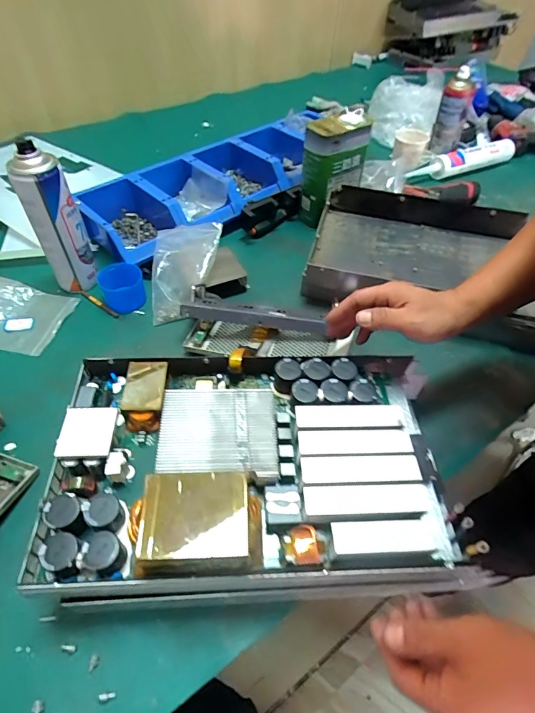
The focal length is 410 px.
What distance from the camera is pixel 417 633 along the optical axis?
29.7cm

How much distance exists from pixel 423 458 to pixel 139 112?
1.302m

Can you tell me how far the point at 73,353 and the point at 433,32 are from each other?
166.7 cm

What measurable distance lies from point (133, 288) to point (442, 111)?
0.838 metres

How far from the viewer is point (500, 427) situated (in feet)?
1.711

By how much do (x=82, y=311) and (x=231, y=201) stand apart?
34.4cm

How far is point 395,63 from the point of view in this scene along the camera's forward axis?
5.135 feet

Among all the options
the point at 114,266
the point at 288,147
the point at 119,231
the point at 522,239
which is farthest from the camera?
the point at 288,147

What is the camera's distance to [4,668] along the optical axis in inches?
13.88

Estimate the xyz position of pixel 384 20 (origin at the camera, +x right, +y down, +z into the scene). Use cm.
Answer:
(45.1, -129.3, 155.9)

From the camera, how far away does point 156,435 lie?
0.421 meters

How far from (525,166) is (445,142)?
0.237m

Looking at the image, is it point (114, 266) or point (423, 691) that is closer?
point (423, 691)

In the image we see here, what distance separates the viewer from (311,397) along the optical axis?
1.415ft

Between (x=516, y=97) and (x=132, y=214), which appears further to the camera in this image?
(x=516, y=97)

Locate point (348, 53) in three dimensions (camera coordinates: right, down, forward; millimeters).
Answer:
(305, -1147, 1534)

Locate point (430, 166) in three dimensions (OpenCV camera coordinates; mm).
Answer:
(383, -446, 951)

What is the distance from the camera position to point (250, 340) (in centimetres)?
57.3

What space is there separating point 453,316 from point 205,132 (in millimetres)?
1031

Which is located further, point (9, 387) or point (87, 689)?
point (9, 387)

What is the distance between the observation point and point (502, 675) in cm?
26.8

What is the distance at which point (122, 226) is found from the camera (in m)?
0.768

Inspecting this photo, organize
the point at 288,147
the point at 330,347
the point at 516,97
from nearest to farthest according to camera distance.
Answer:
the point at 330,347 < the point at 288,147 < the point at 516,97
